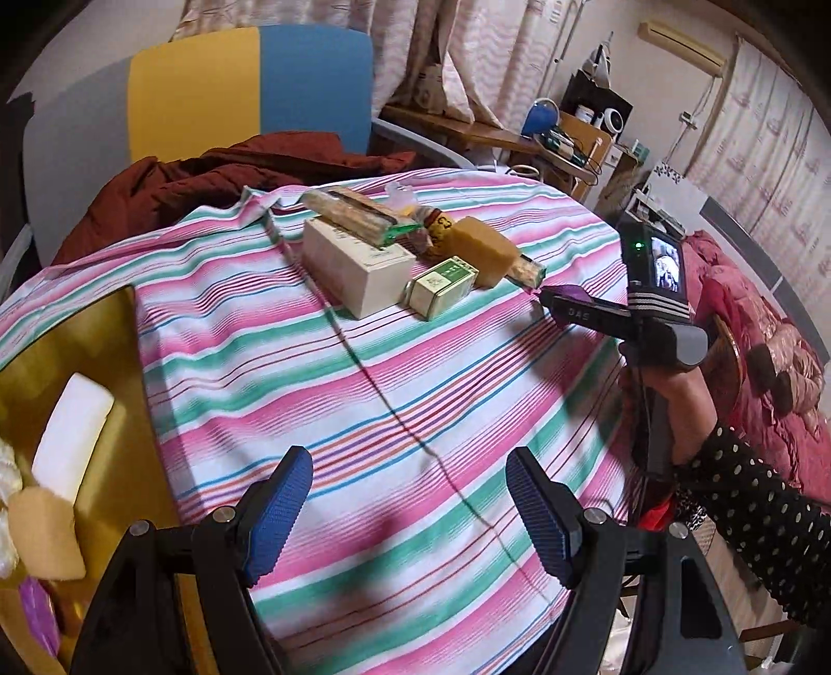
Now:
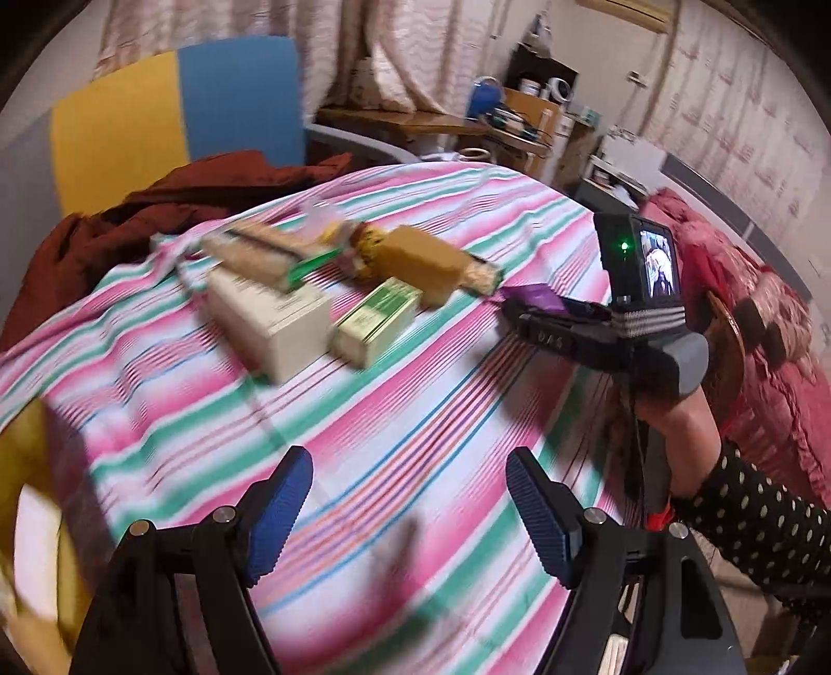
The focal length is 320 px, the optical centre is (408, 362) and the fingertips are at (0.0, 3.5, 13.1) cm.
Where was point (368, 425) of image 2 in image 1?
[428, 360]
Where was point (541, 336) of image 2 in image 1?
[571, 311]
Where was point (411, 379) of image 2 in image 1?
[464, 334]
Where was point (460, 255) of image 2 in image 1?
[513, 248]
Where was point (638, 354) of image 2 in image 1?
[645, 326]
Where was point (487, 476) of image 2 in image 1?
[518, 415]
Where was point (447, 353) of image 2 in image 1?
[494, 322]
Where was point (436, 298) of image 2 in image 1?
[488, 281]
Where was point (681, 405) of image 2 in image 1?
[681, 375]
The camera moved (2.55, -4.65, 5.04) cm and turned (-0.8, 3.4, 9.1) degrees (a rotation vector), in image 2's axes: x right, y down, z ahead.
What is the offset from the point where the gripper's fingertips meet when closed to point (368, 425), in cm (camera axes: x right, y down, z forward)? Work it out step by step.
Match in image 1: (428, 360)
Lens distortion: small
Corrected for the turn = (428, 360) rotated by (0.8, -3.4, -9.1) degrees = (408, 354)
Disparity in y = 354 - 425 = -71 px
Pixels from centre = 354 - 362 = -8 px
Depth = (focal length × move down - pixels from centre × move ahead) / disparity = (320 × (-4.65) - (-8) × 5.04) / (-71) = (-1488 - (-40.32)) / (-71) = -1447.68 / (-71) = 20.4 cm
Right of the camera = (x - centre x) × depth / focal length = (368 - 408) × 20.4 / 320 = -2.5 cm
Down from the camera = (y - centre y) × depth / focal length = (425 - 362) × 20.4 / 320 = 4.0 cm
From the fingertips = (right, down, depth) - fingertips = (-2.5, 4.0, 20.4) - (0.0, 3.5, 13.1) = (-2.5, 0.5, 7.3) cm
Would closing now pinch that exact spot? no
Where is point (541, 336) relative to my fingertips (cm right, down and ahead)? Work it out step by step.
Match in image 1: (571, 311)
Lens distortion: too large to triangulate
Estimated depth ≈ 20.7 cm
Right of the camera ≈ 9.2 cm
Down from the camera ≈ -1.8 cm
From the fingertips = (right, down, depth) - fingertips = (9.2, -1.8, 20.7) - (0.0, 3.5, 13.1) = (9.2, -5.3, 7.6) cm
Would closing now pinch that exact spot? no
